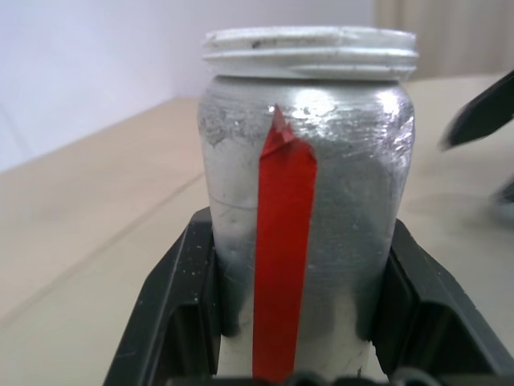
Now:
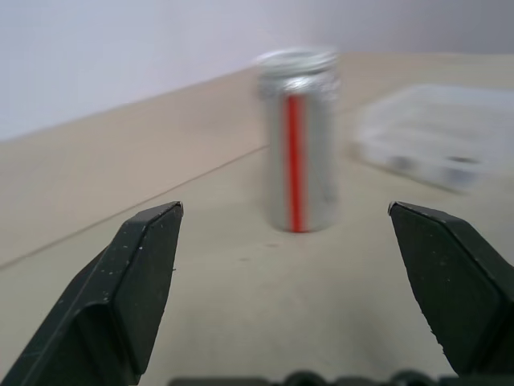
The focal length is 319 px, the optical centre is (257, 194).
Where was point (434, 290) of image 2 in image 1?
on the gripper
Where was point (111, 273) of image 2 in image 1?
on the gripper
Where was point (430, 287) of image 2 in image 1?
on the gripper
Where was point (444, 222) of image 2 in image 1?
on the gripper
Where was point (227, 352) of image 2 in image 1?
out of view
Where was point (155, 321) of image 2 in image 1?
on the gripper
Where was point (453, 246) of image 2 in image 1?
on the gripper
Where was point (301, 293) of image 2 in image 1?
out of view
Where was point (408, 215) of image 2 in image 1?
on the gripper
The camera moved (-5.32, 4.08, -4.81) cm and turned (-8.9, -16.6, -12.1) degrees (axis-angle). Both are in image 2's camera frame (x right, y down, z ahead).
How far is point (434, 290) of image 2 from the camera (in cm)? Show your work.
In image 1: it moves with the camera, so can't triangulate
Depth by eye ~ 7.8 cm
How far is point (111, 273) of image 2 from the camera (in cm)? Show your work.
In image 1: it moves with the camera, so can't triangulate
Depth by eye ~ 6.2 cm
